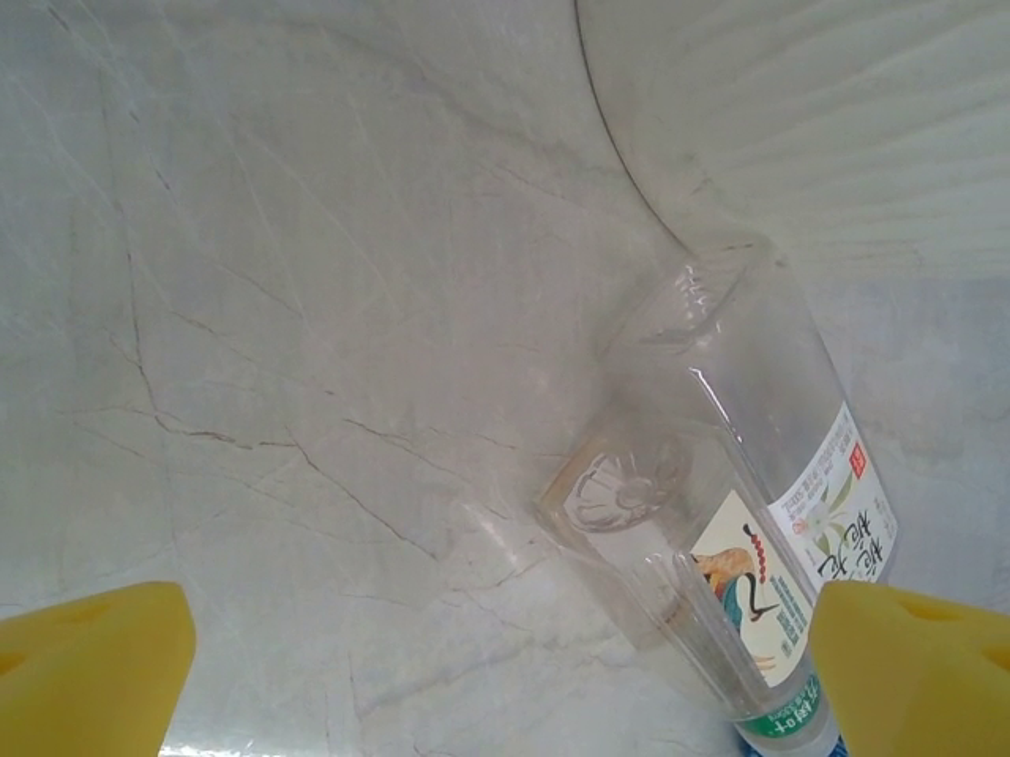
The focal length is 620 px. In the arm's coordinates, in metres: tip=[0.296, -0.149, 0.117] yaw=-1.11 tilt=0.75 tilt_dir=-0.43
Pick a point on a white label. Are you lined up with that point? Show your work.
White label: pixel (742, 566)
Spot straight below the gripper: (291, 503)
Gap right in the image ≈ 0.119 m
Gap up in the image ≈ -0.025 m
Image right, in the arm's axes = (cos(yaw), sin(yaw)) = (cos(-1.11), sin(-1.11)) = (0.445, -0.896)
Image up, in the arm's axes = (-sin(yaw), cos(yaw)) = (0.896, 0.445)
Move = gap right × image right + gap up × image up = 0.119 × (0.445, -0.896) + (-0.025) × (0.896, 0.445) = (0.031, -0.118) m
Goal = tip + move = (0.296, -0.149) + (0.031, -0.118) = (0.327, -0.267) m
Distance to move = √(0.031² + (-0.118)²) = 0.122 m
Lined up (within 0.02 m)? 0.122 ≥ 0.02, so no
